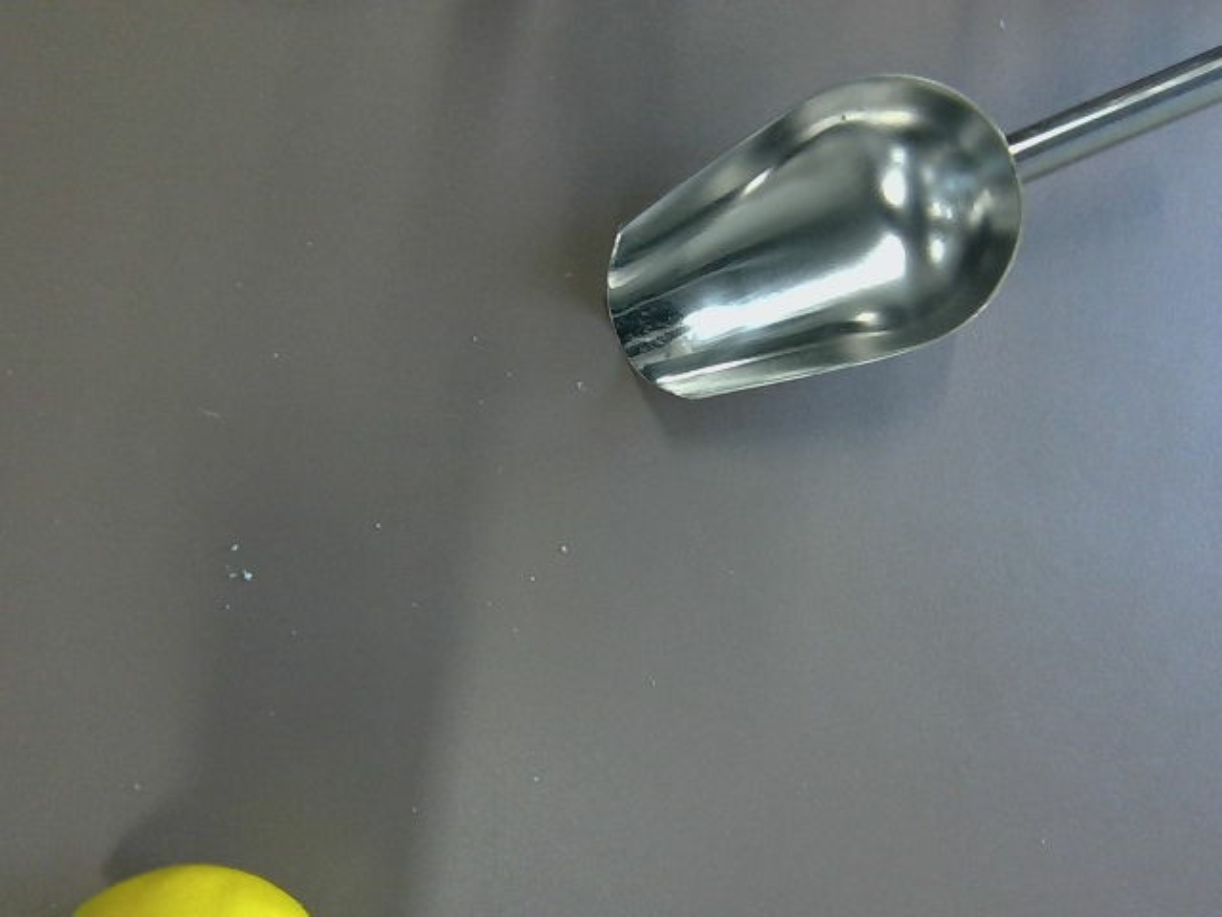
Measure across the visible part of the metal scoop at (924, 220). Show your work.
True span ≈ 9.1 cm
Opposite edges: (889, 77), (952, 329)
Apparent span = √((952 − 889)² + (329 − 77)²) = 260 px
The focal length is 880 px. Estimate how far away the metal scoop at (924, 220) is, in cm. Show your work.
Distance = focal length × true span ÷ apparent span = 880 × 9.1 ÷ 260 = 30.8 cm
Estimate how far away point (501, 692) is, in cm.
33.1
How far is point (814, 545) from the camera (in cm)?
34.0
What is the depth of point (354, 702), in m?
0.328
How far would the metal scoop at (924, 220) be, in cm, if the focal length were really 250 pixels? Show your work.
Distance = focal length × true span ÷ apparent span = 250 × 9.1 ÷ 260 = 8.8 cm
